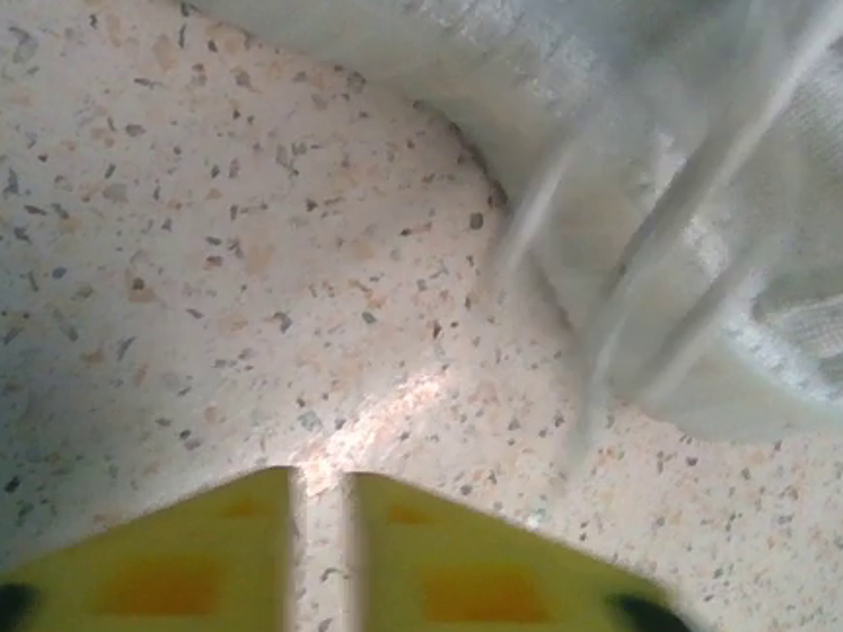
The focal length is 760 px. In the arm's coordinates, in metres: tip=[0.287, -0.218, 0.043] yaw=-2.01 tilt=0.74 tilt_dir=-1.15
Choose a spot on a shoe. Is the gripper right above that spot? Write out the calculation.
Shoe: pixel (673, 38)
Going straight down, the gripper lands at: (216, 459)
Offset right in the picture ≈ 0.044 m
Offset up in the picture ≈ 0.061 m
Picture right, in the arm's axes = (cos(yaw), sin(yaw)) = (cos(-2.01), sin(-2.01)) = (-0.425, -0.905)
Picture up, in the arm's axes = (-sin(yaw), cos(yaw)) = (0.905, -0.425)
Move = offset right × picture right + offset up × picture up = 0.044 × (-0.425, -0.905) + 0.061 × (0.905, -0.425) = (0.037, -0.066) m
Target = tip + move = (0.287, -0.218) + (0.037, -0.066) = (0.324, -0.284) m
Distance to move = √(0.037² + (-0.066)²) = 0.076 m
Lined up (within 0.02 m)? 0.076 ≥ 0.02, so no
